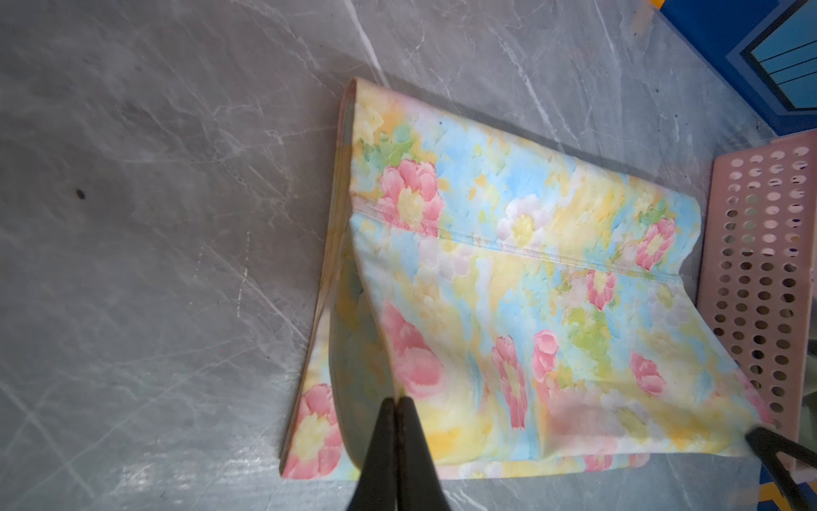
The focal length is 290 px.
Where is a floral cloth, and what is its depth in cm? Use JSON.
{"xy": [503, 302], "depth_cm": 19.9}
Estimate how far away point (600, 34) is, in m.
0.265
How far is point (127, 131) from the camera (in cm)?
12.5
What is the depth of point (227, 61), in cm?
14.0
